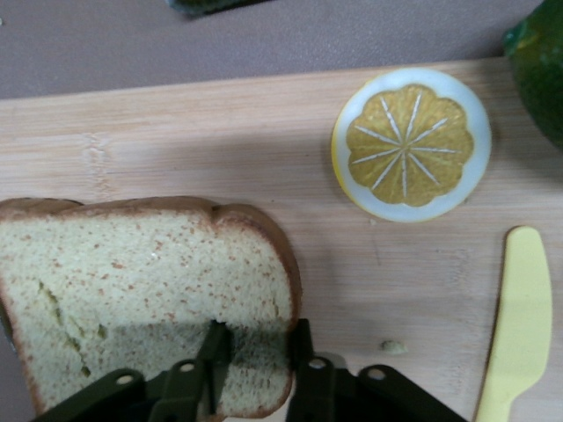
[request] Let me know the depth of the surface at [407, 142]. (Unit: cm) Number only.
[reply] 12.9
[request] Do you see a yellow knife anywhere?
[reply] Yes
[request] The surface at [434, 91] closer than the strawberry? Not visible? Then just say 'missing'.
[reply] missing
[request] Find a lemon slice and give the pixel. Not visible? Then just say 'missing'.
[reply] [411, 143]
